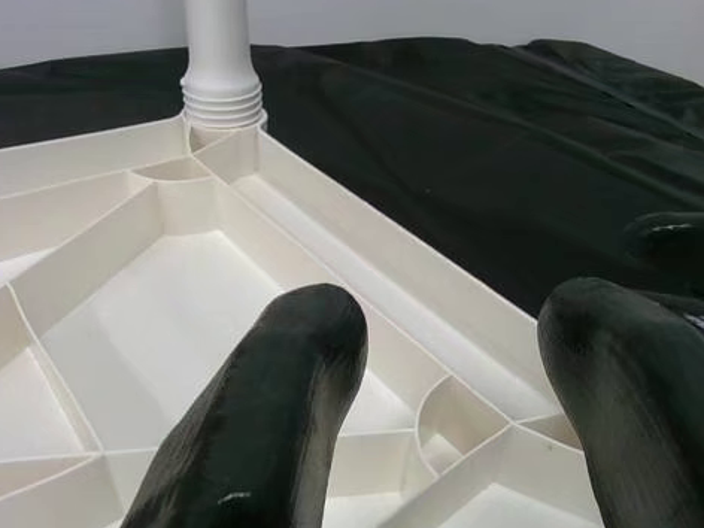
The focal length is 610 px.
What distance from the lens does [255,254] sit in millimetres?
323

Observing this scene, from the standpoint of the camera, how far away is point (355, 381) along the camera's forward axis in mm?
93

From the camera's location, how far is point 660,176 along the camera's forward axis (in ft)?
1.548

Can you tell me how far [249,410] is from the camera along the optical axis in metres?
0.065

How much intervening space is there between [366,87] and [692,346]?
535mm

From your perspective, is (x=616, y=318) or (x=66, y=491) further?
(x=66, y=491)

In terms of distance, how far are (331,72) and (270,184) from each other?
0.260 m

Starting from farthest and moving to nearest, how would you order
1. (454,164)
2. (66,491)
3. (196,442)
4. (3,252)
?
(454,164)
(3,252)
(66,491)
(196,442)

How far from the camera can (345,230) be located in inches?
13.24

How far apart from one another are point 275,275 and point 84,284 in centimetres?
8.8

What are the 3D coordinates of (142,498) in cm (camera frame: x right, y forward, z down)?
(-2.1, 6.3, 2.4)

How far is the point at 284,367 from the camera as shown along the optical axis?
2.78 inches

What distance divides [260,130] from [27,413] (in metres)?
0.187

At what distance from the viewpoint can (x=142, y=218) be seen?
32.6 centimetres

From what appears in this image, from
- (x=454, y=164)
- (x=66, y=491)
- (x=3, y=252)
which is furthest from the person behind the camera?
(x=454, y=164)

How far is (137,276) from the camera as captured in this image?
0.313 metres

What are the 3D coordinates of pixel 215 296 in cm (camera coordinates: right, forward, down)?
(-6.6, 30.4, 1.6)

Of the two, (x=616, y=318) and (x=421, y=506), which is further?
(x=421, y=506)

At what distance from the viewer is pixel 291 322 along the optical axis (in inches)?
3.21

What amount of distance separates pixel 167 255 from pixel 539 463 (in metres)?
0.216

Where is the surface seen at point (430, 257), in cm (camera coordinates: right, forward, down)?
(3.8, 29.2, -0.3)

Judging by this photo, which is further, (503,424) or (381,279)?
(381,279)

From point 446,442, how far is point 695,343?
0.177 meters
